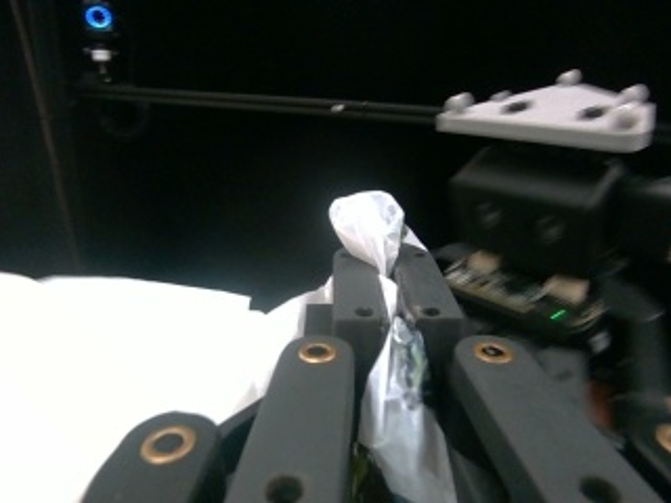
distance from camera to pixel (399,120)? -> About 40.7in
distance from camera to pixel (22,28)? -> About 47.8in
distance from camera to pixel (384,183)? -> About 44.5in
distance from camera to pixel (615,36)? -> About 33.8in
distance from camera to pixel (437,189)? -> About 42.5in
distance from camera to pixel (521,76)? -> About 37.1in
